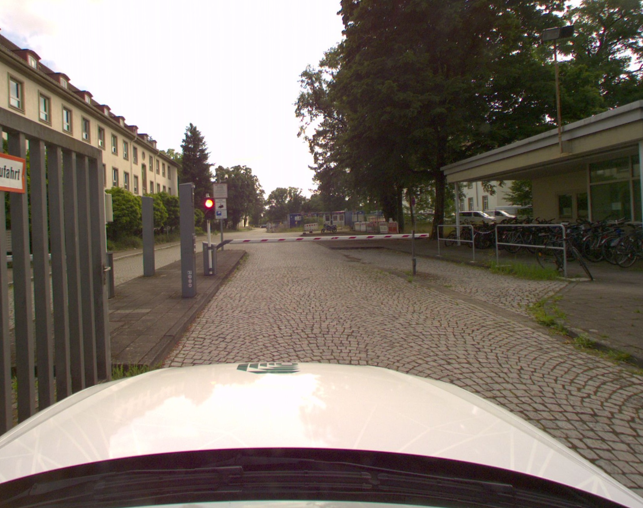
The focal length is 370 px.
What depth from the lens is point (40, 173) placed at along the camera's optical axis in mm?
2198

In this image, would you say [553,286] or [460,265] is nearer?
[553,286]

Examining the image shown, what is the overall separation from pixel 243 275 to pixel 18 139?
8829 mm

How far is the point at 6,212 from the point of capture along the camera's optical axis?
6.18ft

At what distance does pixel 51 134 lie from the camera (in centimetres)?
229

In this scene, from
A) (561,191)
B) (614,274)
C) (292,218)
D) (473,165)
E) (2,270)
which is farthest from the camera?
(292,218)

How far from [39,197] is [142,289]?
225 inches

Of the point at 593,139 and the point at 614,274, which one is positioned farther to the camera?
the point at 593,139

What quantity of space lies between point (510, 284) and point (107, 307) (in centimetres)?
785

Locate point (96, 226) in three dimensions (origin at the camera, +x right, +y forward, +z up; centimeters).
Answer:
(-198, 301, 23)

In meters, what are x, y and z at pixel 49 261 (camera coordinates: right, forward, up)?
(-1.86, 2.30, -0.06)

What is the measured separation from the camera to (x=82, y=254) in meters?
2.75

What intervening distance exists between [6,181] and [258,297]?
583 centimetres

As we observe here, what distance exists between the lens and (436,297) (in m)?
7.51

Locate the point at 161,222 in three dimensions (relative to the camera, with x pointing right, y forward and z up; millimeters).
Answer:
(-14619, 31970, 2790)

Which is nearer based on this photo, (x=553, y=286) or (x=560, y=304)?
(x=560, y=304)

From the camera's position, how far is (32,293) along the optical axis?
2.11 m

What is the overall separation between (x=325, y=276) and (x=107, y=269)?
300 inches

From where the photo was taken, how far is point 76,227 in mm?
2648

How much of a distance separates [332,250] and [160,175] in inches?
1528

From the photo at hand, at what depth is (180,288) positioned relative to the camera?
777 centimetres

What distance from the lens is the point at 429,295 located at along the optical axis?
25.4 feet

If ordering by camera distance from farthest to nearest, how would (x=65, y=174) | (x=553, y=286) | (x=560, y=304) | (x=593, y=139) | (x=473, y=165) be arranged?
(x=473, y=165), (x=593, y=139), (x=553, y=286), (x=560, y=304), (x=65, y=174)
